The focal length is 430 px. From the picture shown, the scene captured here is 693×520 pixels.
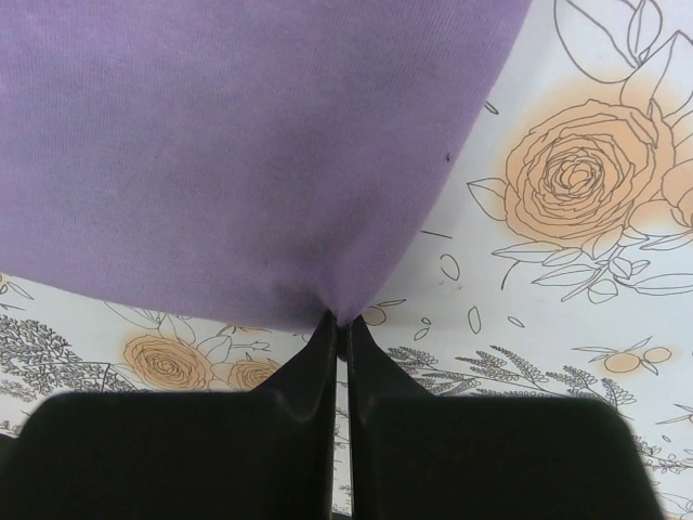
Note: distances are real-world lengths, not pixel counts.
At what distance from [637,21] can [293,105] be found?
0.076 meters

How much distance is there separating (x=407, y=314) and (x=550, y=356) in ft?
0.179

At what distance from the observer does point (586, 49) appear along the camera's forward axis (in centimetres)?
9.3

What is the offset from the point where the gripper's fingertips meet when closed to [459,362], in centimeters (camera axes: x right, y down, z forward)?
(4.4, 1.7, 1.0)

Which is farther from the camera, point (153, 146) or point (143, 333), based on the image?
point (143, 333)

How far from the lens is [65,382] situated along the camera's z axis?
20.6cm

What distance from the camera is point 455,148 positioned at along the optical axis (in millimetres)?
107

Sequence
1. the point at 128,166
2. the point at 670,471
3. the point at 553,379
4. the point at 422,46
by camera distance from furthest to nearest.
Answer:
1. the point at 670,471
2. the point at 553,379
3. the point at 128,166
4. the point at 422,46

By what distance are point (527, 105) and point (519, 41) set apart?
0.015m

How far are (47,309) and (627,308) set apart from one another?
21.6 cm

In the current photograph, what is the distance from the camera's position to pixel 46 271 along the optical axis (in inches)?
5.31

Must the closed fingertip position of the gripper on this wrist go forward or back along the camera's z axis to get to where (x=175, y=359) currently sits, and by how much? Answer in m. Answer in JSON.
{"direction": "forward", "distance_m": 0.032}

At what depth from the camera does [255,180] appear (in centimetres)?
11.6

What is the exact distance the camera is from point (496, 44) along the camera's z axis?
9.1cm

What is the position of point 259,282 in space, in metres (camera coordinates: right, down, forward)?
(-0.028, 0.006, 0.138)

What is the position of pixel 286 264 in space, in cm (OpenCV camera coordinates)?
(-1.9, 0.0, 13.4)

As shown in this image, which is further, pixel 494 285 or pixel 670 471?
pixel 670 471

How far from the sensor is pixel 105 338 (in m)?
0.180

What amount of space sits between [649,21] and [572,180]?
0.037m

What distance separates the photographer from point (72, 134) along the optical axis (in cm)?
11.0

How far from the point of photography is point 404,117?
0.336 feet

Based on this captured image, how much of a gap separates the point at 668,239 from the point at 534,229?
3.7 cm

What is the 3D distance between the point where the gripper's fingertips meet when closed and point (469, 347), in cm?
4.7

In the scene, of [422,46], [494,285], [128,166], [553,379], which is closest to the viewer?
[422,46]

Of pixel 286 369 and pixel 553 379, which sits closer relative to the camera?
pixel 286 369

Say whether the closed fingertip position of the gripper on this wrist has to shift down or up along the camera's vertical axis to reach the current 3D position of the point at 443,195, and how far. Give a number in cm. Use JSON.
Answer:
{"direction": "up", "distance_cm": 3.8}

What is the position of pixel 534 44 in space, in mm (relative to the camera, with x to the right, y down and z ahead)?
(42, -49, 94)
